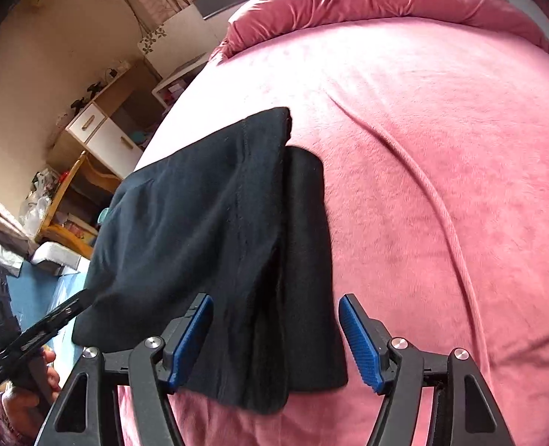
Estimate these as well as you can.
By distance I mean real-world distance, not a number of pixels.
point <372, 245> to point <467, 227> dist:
9.0 cm
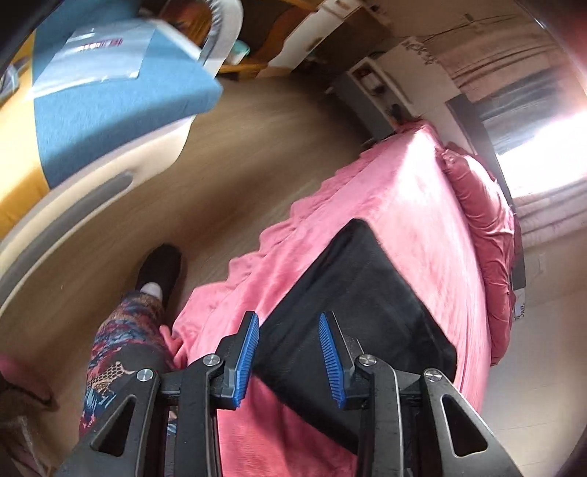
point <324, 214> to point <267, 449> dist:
36.5 cm
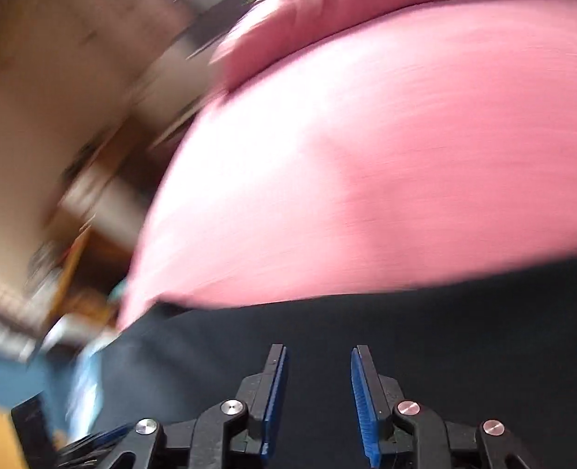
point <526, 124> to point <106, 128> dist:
239.1 cm
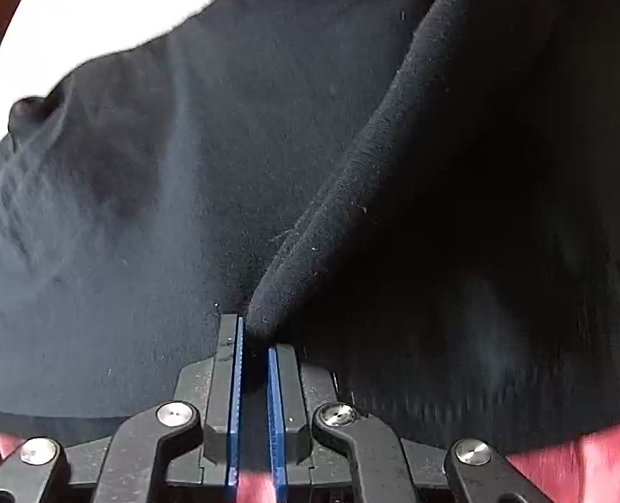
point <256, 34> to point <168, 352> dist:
15.2 cm
